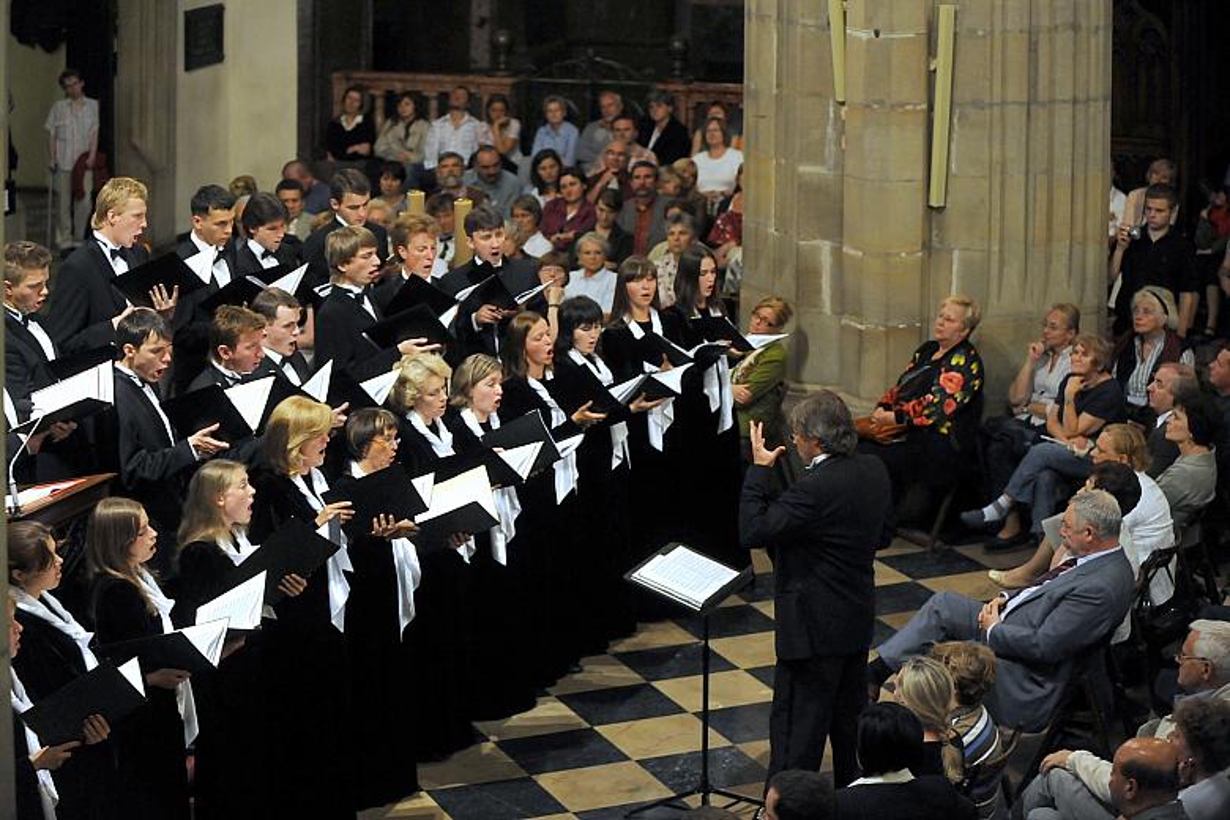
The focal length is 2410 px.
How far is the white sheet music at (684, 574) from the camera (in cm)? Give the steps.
Edge pixels: (626, 578), (741, 572)
Actual size ≈ 38.4 cm
Apparent size = √((741 - 626)² + (578 - 572)²) = 115 px
Distance from the camera = focal length × actual size / apparent size = 2410 × 38.4 / 115 = 804.7 cm
